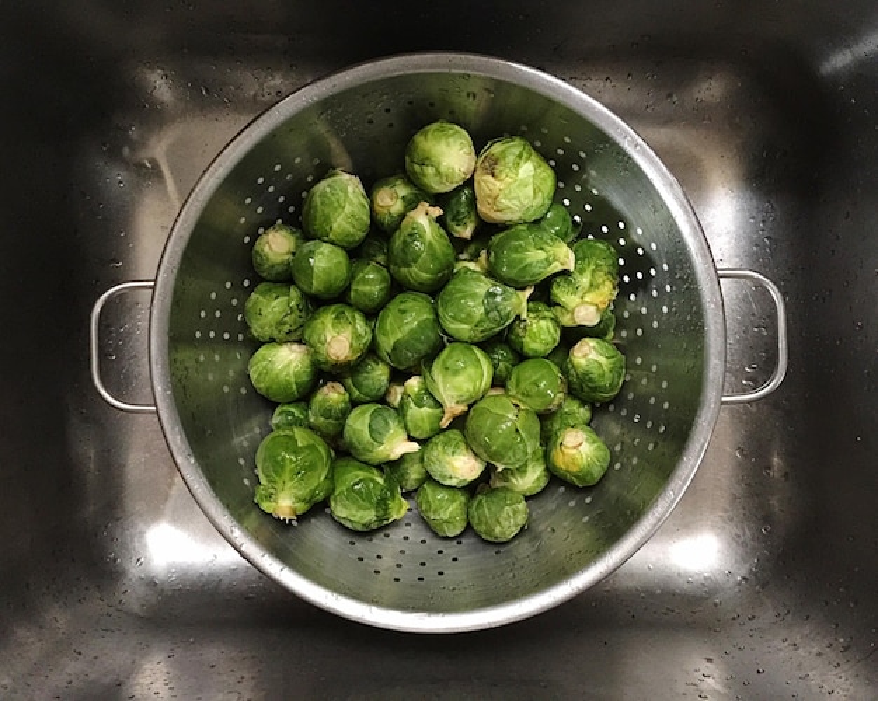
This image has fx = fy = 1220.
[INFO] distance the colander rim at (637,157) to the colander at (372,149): 5.4 in
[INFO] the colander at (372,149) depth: 24.7 in
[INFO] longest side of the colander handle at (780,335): 2.4 in
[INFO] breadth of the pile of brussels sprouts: 7.9 in
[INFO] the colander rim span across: 10.7 in
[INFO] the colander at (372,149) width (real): 12.8 in
